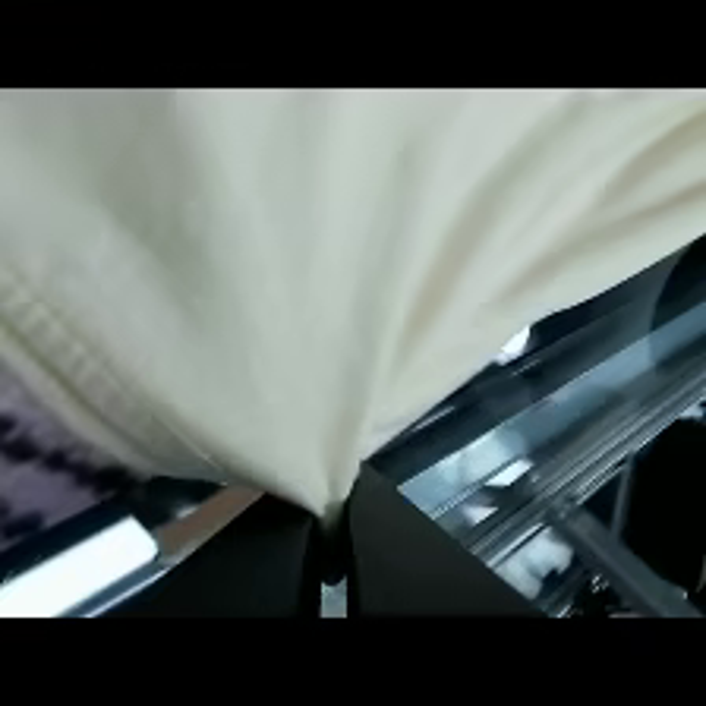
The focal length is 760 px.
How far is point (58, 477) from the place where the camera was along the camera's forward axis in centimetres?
30.2

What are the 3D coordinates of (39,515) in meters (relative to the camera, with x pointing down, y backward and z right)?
(0.060, -0.303, -0.116)

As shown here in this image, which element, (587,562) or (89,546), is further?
(587,562)

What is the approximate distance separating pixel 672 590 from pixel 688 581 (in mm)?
190

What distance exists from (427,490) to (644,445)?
0.291 m

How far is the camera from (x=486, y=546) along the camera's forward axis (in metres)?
0.557

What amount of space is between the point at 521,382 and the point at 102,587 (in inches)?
12.68

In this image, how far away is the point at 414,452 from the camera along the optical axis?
0.471 metres

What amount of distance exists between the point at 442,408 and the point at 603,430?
0.782ft

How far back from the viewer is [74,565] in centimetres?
32.2

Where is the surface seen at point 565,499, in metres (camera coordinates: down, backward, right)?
(0.106, -0.598, 0.187)

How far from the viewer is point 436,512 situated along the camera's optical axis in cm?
49.9

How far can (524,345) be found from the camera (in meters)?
0.521

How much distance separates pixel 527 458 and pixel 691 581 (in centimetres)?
24.4

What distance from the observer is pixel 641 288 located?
2.006 feet

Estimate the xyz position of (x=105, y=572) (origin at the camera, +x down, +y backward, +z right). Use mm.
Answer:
(92, -335, -99)

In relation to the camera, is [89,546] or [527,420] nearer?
[89,546]

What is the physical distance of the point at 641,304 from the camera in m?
0.623

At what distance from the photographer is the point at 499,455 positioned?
0.530 metres

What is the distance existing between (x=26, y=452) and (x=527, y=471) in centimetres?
39.9

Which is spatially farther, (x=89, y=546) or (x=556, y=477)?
(x=556, y=477)
